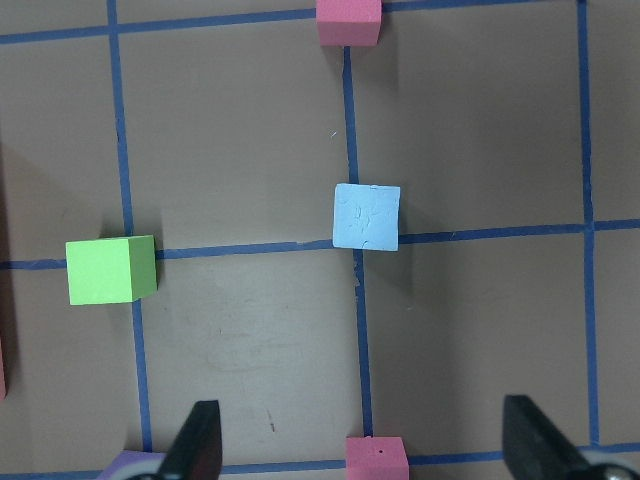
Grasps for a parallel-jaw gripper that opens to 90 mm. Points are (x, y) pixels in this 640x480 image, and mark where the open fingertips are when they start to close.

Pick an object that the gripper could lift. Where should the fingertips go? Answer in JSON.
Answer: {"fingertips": [[110, 231], [121, 304]]}

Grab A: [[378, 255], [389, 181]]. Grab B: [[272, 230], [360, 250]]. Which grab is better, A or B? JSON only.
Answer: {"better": "A", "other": "finger_hits_object"}

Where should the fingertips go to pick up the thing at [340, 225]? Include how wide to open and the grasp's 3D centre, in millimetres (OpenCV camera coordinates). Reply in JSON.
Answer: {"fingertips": [[323, 215], [405, 219]], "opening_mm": 81, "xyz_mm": [39, -22, 458]}

